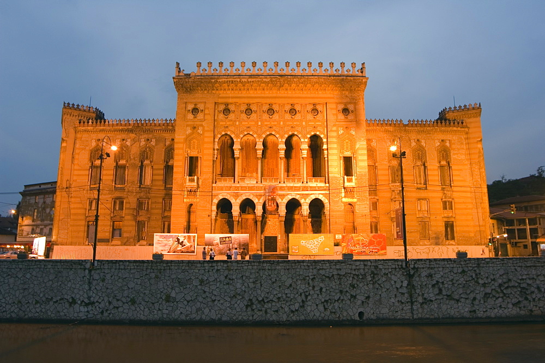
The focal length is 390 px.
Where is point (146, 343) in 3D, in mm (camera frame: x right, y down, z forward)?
(-5006, 6429, 15547)

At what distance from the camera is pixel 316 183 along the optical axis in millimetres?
32250

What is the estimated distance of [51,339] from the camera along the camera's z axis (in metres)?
16.0

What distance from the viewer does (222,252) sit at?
28.6 metres

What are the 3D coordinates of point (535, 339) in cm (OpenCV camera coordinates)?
(1061, 637, 1573)

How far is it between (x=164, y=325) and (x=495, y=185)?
207 feet

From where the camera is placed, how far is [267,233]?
32.1 meters

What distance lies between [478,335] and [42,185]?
2007 inches

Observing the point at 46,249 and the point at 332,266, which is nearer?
the point at 332,266

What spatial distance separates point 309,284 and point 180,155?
58.9ft

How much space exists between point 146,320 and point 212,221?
13.1m

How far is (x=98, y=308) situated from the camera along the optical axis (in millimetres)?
19125

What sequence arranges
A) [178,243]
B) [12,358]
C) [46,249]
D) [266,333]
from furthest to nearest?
1. [46,249]
2. [178,243]
3. [266,333]
4. [12,358]

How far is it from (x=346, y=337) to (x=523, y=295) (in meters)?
9.75

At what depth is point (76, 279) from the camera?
19.4 metres

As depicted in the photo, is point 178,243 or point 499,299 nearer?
point 499,299

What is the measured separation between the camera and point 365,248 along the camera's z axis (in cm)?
2827

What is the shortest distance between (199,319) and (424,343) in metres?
10.2

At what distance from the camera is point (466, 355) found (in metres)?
13.8

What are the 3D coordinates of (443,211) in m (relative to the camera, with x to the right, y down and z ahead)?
(15.74, 2.76, 35.94)

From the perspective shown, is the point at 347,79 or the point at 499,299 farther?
the point at 347,79

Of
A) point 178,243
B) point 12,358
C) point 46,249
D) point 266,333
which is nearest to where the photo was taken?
point 12,358

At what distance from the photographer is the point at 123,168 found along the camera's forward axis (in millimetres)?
36906
